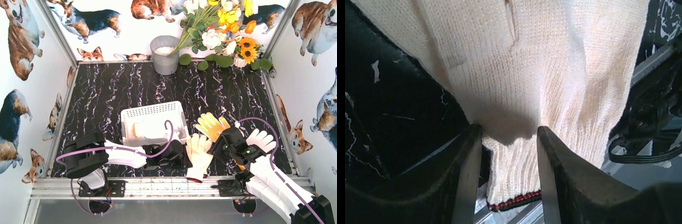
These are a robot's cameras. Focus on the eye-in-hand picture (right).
Estimate the distance from the camera to the cream glove seen at (x=524, y=19). (in cm) Looking through the camera, the cream glove seen at (x=524, y=19) is about 12.7 cm away.
